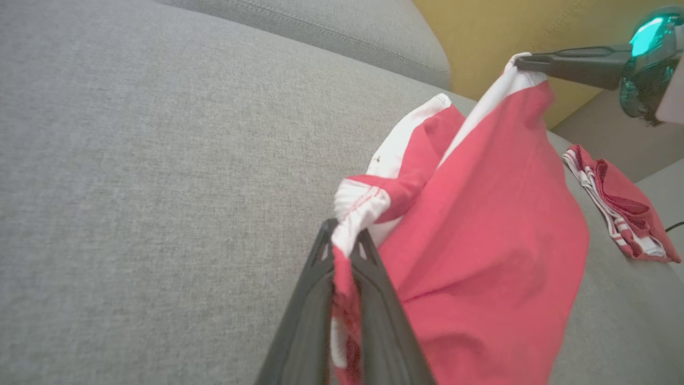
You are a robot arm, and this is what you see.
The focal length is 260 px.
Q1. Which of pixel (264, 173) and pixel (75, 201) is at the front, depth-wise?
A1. That's pixel (75, 201).

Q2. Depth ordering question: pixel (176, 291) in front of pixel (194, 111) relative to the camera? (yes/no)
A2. yes

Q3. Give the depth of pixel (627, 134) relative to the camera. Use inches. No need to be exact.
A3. Estimated at 22 inches.

